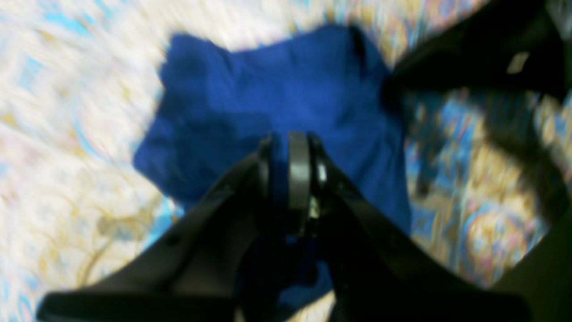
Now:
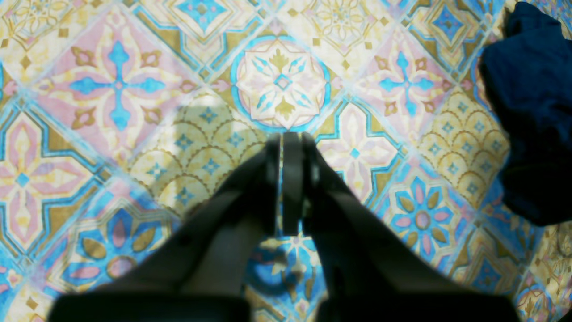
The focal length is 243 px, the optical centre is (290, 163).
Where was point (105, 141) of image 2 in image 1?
out of view
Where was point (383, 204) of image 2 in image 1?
hidden
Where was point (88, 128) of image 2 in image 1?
out of view
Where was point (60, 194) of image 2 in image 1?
out of view
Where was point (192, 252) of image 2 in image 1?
on the gripper
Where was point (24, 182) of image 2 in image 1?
out of view
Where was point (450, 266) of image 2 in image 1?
hidden
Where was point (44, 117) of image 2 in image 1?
out of view
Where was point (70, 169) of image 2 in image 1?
out of view
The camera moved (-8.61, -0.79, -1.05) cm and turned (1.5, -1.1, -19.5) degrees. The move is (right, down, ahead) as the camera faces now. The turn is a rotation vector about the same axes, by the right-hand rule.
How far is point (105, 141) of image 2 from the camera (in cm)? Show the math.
In image 1: out of view, so can't triangulate
Depth by eye ≈ 17.2 cm
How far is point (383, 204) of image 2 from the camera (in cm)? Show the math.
In image 1: hidden, so can't triangulate
Depth by eye ≈ 21.9 cm
